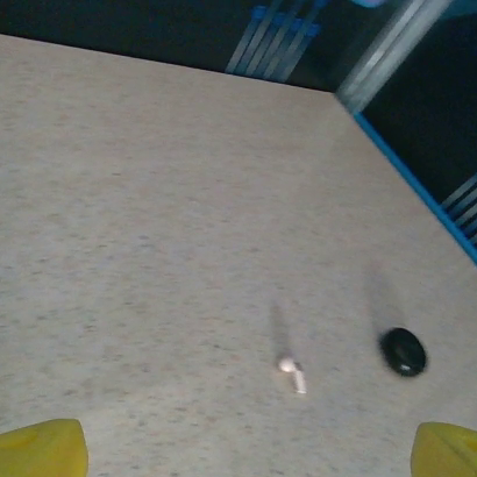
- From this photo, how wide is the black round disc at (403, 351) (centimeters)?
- A gripper closing on the black round disc at (403, 351) needs an opening of about 4.5 cm.
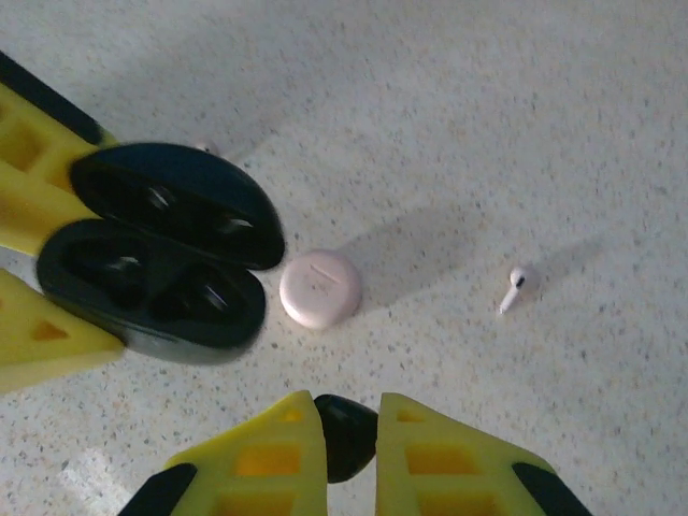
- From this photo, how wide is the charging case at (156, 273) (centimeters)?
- A gripper closing on the charging case at (156, 273) needs an opening of about 4.0 cm.
